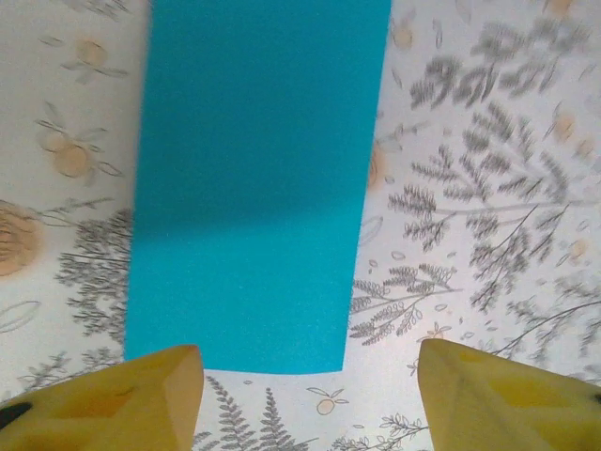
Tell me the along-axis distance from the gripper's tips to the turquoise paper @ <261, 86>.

0.097 metres

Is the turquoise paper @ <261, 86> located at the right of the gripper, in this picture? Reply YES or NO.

NO

